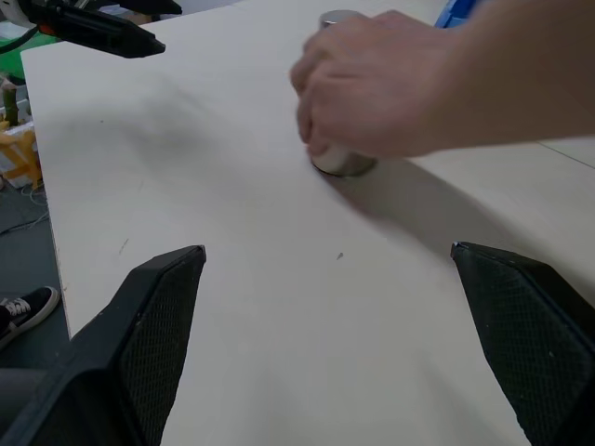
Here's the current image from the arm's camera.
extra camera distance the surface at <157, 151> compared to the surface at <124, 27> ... 5.5 centimetres
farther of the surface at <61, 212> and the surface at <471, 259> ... the surface at <61, 212>
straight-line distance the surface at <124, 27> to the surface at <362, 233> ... 25.3 centimetres
